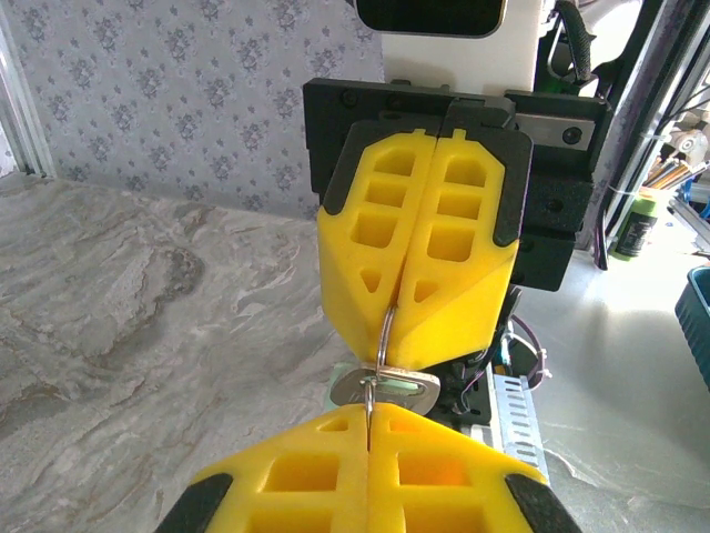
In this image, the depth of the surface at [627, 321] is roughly 59.7 centimeters.
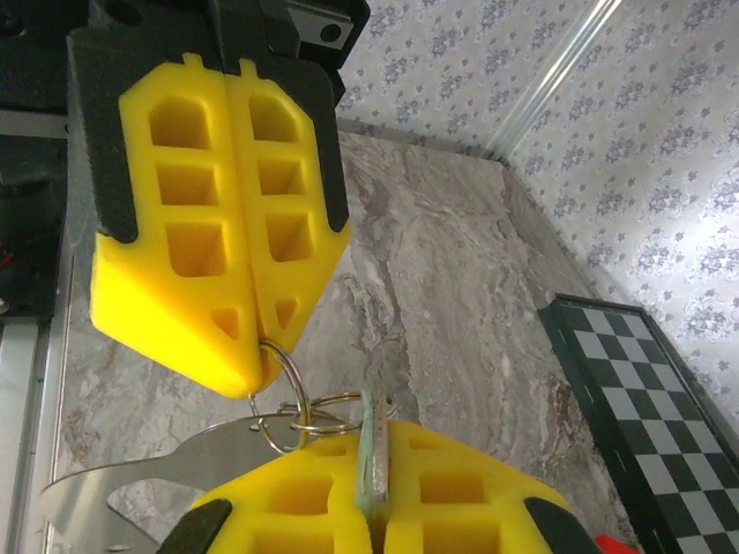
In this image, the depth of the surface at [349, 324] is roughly 48.6 centimeters.
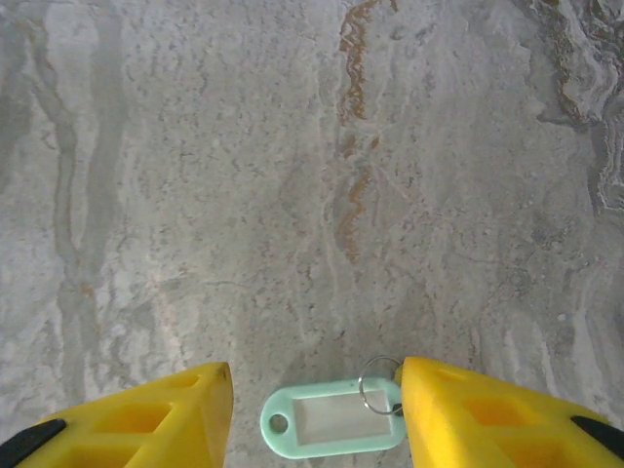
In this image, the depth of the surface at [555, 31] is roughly 14.8 centimeters.
